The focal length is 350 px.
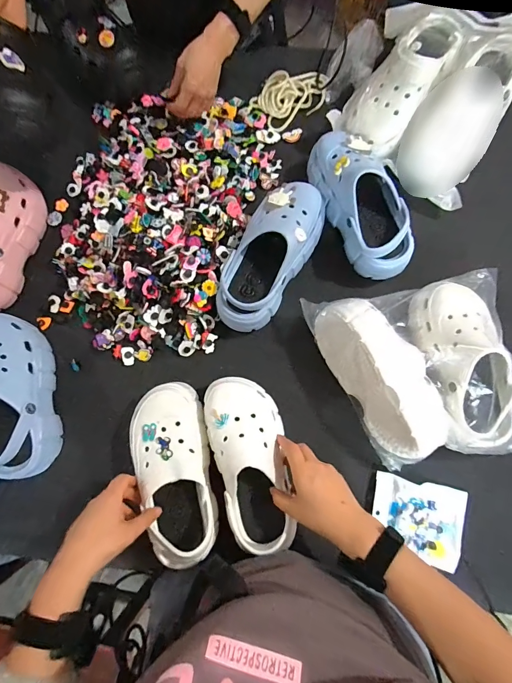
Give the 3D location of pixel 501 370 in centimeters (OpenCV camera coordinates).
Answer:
(34.5, 4.1, 48.9)

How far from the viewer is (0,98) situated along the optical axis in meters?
0.49

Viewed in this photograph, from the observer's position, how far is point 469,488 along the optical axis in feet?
1.75

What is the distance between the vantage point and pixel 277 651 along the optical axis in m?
0.28

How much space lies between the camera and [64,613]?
13.61 inches

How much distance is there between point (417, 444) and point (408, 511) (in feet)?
0.44

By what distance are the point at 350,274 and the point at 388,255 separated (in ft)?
0.31

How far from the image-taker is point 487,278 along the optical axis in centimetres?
56.8

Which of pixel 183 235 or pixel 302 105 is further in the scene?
pixel 302 105

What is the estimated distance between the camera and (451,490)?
534 mm

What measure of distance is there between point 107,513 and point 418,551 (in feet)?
1.45

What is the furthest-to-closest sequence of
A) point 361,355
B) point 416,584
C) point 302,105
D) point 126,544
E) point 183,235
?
point 302,105 → point 183,235 → point 361,355 → point 126,544 → point 416,584

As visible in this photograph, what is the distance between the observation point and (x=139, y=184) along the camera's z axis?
63.8cm

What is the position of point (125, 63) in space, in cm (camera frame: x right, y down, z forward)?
(-25.0, -53.5, 66.8)

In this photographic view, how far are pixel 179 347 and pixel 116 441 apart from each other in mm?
189

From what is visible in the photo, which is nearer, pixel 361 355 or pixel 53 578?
pixel 53 578

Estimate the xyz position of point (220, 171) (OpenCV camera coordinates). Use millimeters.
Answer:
(-65, -305, 625)

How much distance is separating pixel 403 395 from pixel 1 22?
30.14 inches

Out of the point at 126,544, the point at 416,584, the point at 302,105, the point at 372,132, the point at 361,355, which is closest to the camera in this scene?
the point at 416,584

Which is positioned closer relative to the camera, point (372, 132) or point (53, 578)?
point (53, 578)

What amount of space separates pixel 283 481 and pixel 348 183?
0.45 metres

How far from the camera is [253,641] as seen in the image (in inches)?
11.06

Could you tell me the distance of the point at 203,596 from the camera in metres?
0.39
